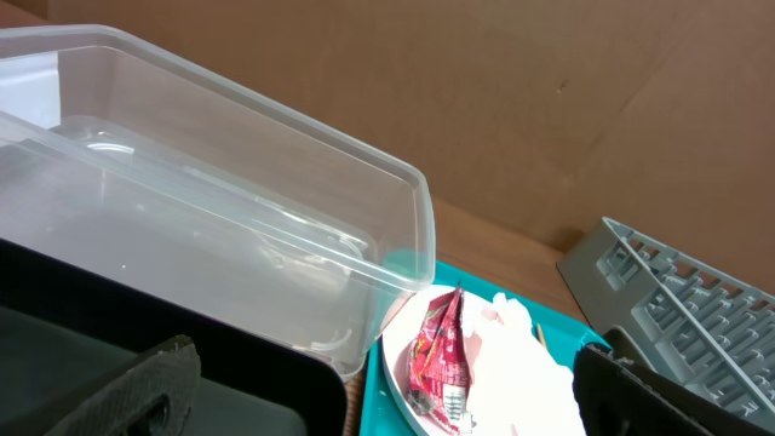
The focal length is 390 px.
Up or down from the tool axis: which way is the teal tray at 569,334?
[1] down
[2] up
[1]
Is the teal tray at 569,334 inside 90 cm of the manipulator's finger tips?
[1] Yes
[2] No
[1]
